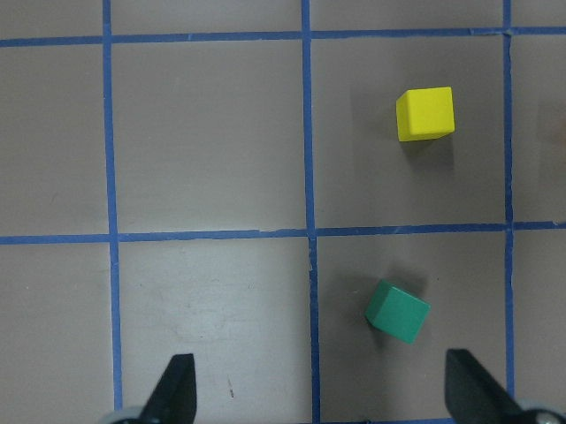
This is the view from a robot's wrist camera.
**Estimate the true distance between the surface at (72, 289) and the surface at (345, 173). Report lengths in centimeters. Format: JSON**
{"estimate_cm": 35.7}

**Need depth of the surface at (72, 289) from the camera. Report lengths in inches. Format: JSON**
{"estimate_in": 19.3}

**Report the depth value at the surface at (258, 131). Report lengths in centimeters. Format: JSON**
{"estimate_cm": 49.0}

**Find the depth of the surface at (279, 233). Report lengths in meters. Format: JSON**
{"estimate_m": 0.493}

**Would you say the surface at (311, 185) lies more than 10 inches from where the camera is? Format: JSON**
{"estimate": true}

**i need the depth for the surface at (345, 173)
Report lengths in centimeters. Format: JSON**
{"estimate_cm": 49.3}

